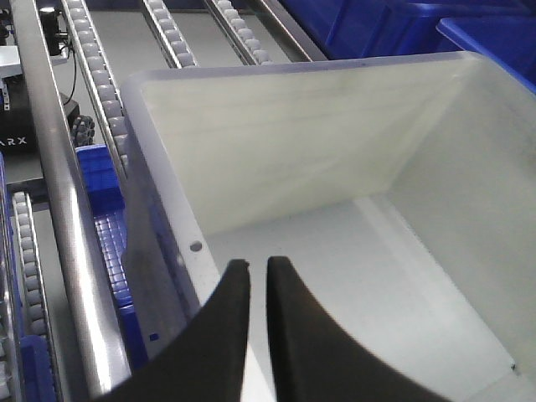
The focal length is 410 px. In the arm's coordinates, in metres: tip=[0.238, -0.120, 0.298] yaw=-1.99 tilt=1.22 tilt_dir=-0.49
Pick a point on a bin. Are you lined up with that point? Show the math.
Bin: at (334, 142)
Spot straight below the gripper: (258, 286)
Offset right in the image ≈ 0.113 m
Offset up in the image ≈ 0.277 m
Image right, in the arm's axes = (cos(yaw), sin(yaw)) = (cos(-1.99), sin(-1.99)) = (-0.407, -0.913)
Image up, in the arm's axes = (-sin(yaw), cos(yaw)) = (0.913, -0.407)
Move = offset right × image right + offset up × image up = 0.113 × (-0.407, -0.913) + 0.277 × (0.913, -0.407) = (0.207, -0.216) m
New position = tip + move = (0.238, -0.120) + (0.207, -0.216) = (0.445, -0.336) m
Length of the move = √(0.207² + (-0.216)²) = 0.299 m
Lined up (within 0.02 m)? 0.299 ≥ 0.02, so no
